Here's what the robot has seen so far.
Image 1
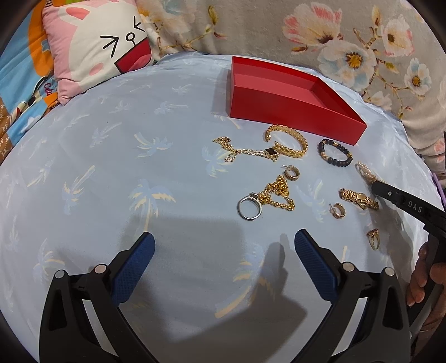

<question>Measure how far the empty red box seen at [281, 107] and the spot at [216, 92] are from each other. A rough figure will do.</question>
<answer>~135 mm</answer>
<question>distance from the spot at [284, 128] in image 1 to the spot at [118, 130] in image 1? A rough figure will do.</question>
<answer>~228 mm</answer>
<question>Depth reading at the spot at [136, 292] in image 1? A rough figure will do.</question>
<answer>~87 mm</answer>
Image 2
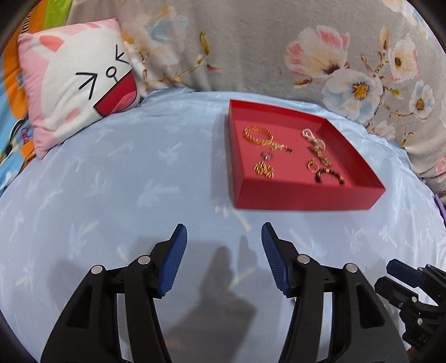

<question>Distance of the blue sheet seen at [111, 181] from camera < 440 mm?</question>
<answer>yes</answer>
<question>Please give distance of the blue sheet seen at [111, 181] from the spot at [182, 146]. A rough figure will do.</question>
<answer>~124 mm</answer>
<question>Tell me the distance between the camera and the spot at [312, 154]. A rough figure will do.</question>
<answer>~301 mm</answer>
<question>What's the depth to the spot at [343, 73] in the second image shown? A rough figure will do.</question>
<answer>~327 mm</answer>
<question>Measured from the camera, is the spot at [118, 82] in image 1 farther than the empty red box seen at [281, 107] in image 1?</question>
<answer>yes</answer>
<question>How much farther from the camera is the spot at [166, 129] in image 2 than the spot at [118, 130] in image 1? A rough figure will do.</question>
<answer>117 mm</answer>
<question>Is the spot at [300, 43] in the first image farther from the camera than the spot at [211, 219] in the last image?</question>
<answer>yes</answer>
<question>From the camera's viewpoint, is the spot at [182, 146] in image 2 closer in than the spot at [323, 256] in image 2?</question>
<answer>no</answer>
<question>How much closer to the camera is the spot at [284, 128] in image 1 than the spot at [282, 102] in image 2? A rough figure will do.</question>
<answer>203 mm</answer>
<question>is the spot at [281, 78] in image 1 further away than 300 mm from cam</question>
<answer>yes</answer>
